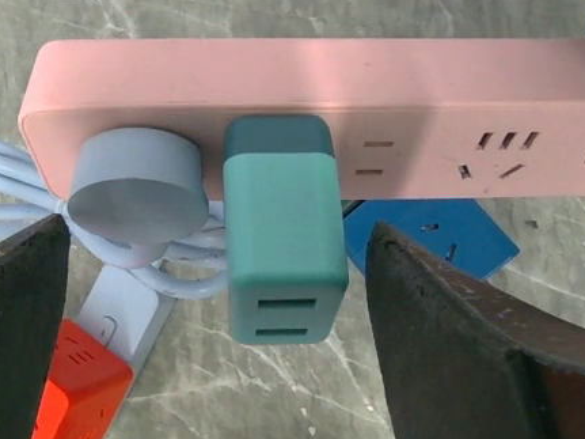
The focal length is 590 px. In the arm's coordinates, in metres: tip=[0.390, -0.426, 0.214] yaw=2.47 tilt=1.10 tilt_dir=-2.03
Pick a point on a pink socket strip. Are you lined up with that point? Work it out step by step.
Pink socket strip: pixel (464, 117)
Where the gripper would land if lowered straight down: (364, 250)
Gap right in the picture: about 0.060 m
Gap up in the picture: about 0.029 m
Picture right, in the arm's axes = (cos(yaw), sin(yaw)) = (cos(2.47), sin(2.47)) = (-0.783, 0.622)
Picture up, in the arm's axes = (-sin(yaw), cos(yaw)) = (-0.622, -0.783)
Move = gap right * picture right + gap up * picture up = 0.060 * (-0.783, 0.622) + 0.029 * (-0.622, -0.783) = (-0.065, 0.015) m
Goal = tip + move = (0.390, -0.426) + (-0.065, 0.015) = (0.325, -0.411) m
Distance to move = sqrt((-0.065)^2 + 0.015^2) = 0.067 m
Lined up (within 0.02 m)? 0.067 >= 0.02, so no
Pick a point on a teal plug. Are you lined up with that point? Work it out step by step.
Teal plug: pixel (280, 171)
Where the gripper would land if lowered straight down: (364, 250)
Gap right in the picture: about 0.019 m, after correcting for the viewing angle (in raw pixels, the point is left of the landing spot)
Gap up in the picture: about 0.013 m
Picture right, in the arm's axes = (cos(yaw), sin(yaw)) = (cos(2.47), sin(2.47)) = (-0.783, 0.622)
Picture up, in the arm's axes = (-sin(yaw), cos(yaw)) = (-0.622, -0.783)
Move = gap right * picture right + gap up * picture up = 0.019 * (-0.783, 0.622) + 0.013 * (-0.622, -0.783) = (-0.023, 0.002) m
Goal = tip + move = (0.390, -0.426) + (-0.023, 0.002) = (0.367, -0.424) m
Distance to move = sqrt((-0.023)^2 + 0.002^2) = 0.023 m
Lined up (within 0.02 m)? 0.023 >= 0.02, so no
